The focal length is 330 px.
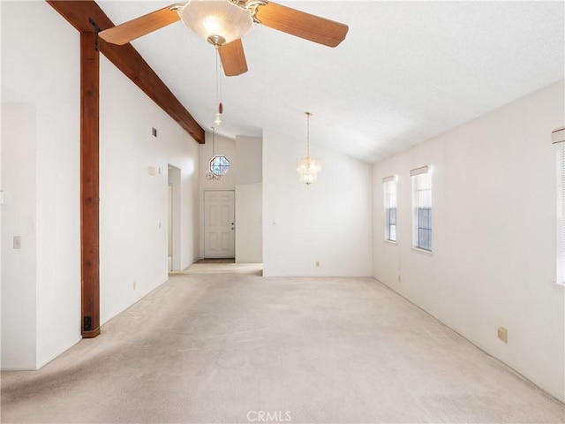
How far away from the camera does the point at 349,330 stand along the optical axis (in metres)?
3.72

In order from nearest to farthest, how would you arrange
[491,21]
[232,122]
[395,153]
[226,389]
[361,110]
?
[491,21], [226,389], [361,110], [395,153], [232,122]

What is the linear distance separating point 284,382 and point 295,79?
10.3 feet

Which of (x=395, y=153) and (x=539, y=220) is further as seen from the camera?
(x=395, y=153)

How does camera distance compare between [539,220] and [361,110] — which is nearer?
[539,220]

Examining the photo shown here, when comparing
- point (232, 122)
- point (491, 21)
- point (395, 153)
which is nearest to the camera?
point (491, 21)

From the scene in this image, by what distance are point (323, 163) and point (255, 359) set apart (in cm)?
477

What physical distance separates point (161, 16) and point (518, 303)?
10.8ft

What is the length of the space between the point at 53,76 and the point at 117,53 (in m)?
1.16

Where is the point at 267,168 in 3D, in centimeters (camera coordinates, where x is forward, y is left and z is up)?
(696, 32, 91)

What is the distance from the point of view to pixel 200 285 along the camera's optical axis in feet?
19.9

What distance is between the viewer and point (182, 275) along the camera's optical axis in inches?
278

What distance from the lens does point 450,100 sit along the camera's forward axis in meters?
3.15

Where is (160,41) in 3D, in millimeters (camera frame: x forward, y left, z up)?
(3912, 1438, 2009)

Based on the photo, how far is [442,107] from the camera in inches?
132

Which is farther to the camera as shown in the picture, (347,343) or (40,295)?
(347,343)

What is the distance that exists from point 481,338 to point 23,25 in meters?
4.85

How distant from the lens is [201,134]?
29.3 ft

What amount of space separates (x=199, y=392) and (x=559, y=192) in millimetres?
2981

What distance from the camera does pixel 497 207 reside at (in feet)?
9.89

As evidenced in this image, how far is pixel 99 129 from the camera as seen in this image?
376 cm

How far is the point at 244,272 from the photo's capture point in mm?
7348

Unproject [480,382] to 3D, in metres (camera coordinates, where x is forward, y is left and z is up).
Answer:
(2.56, -1.53, -1.32)
